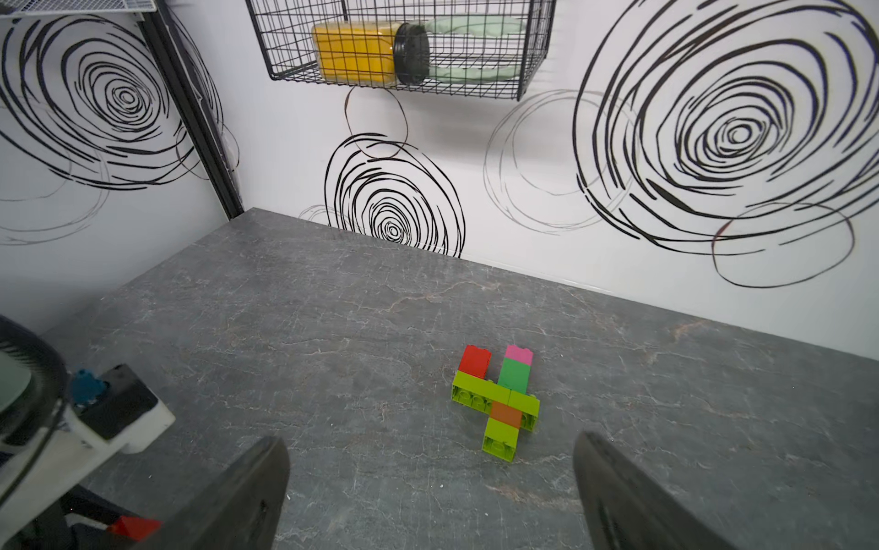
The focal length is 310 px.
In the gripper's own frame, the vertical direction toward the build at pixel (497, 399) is down.
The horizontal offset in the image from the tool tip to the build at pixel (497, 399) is 0.07 metres right.
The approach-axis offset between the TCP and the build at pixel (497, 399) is 0.18 metres.
